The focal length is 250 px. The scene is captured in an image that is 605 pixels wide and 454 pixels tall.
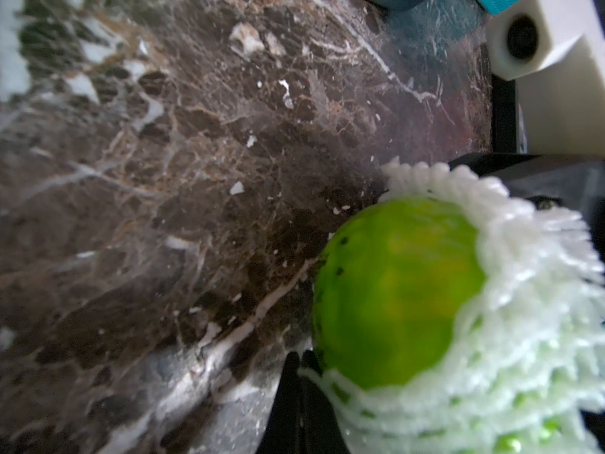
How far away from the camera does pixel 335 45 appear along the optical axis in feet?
0.468

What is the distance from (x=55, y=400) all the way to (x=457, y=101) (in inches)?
14.39

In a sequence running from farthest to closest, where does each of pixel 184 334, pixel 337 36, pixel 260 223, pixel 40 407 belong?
pixel 337 36
pixel 260 223
pixel 184 334
pixel 40 407

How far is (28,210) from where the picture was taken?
6.2 cm

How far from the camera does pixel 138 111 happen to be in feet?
0.255

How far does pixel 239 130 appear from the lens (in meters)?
0.101

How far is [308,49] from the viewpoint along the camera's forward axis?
5.05 inches

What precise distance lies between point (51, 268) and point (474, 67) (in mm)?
452

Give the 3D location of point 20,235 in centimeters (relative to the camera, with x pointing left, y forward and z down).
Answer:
(6.8, 6.1, 0.2)

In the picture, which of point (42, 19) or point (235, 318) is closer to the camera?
point (42, 19)

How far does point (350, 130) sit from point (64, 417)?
15.8 cm

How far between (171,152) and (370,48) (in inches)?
5.89

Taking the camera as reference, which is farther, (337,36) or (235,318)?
(337,36)

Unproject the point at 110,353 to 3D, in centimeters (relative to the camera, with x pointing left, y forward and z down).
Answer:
(5.4, 7.2, 3.3)

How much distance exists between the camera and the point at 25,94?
0.061m

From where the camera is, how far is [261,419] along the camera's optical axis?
0.104m

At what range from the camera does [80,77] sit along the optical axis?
6.8cm
